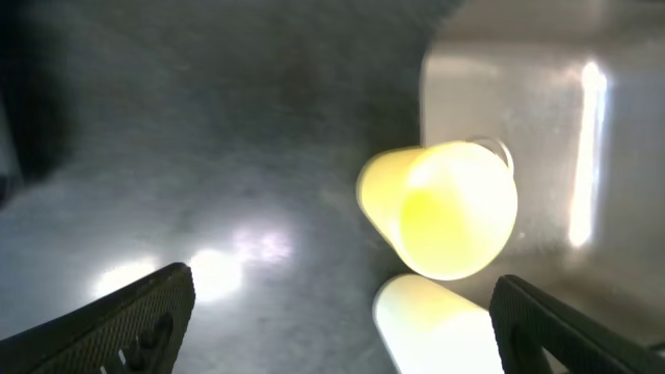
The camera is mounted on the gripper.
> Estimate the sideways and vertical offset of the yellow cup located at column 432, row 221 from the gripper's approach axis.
The alignment correction needed for the yellow cup located at column 432, row 221 in the gripper frame is 2.5 inches right and 1.9 inches down.
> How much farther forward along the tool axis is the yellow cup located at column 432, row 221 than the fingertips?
Estimated 5.0 inches.
